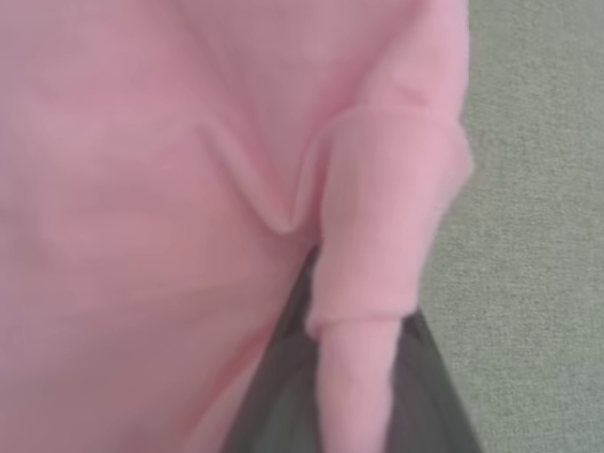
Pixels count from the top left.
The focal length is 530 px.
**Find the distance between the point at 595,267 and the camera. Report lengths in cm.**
22.6 cm

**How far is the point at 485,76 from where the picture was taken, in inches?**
8.7 in

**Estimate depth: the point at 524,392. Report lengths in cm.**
19.9 cm

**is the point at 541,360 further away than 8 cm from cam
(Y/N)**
Y

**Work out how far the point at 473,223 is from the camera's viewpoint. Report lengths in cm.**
20.2 cm

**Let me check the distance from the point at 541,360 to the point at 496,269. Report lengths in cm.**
4.0 cm

